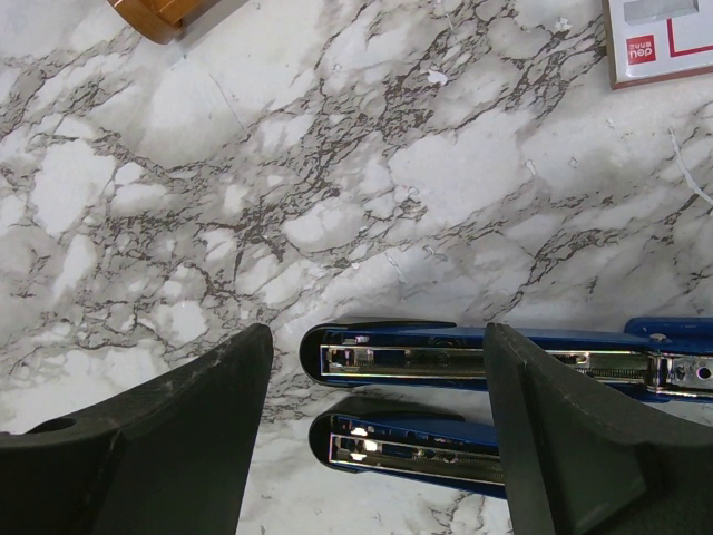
Compute the depth of point (x=81, y=44) in camera coordinates. Give it in inches.
From the lens, point (x=81, y=44) is about 10.3 inches away.

Tell me how much more distant point (x=577, y=75) is than point (x=47, y=463). Give it in inches.
With point (x=47, y=463) set to zero depth, point (x=577, y=75) sits at 5.4 inches.

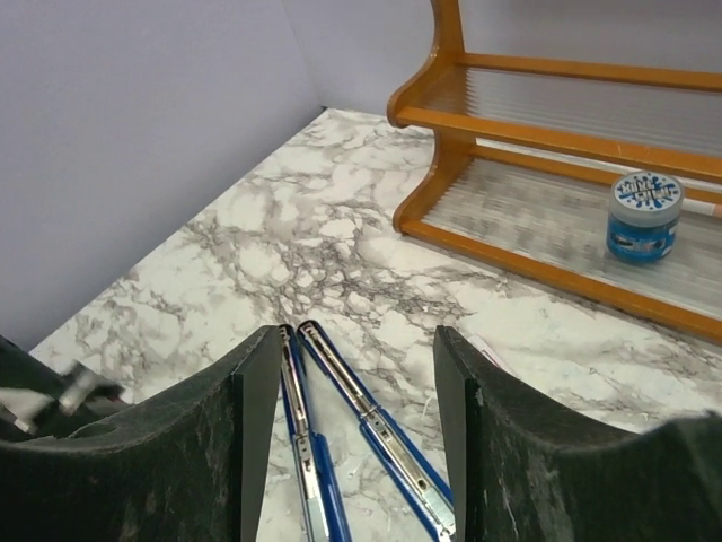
Compute the depth of point (x=201, y=408) in camera coordinates. Give it in inches.
From the lens, point (x=201, y=408) is about 3.4 inches away.

Tell me how much more distant point (x=228, y=324) is than point (x=578, y=408). Give it in inches.
With point (x=578, y=408) set to zero depth, point (x=228, y=324) sits at 7.8 inches.

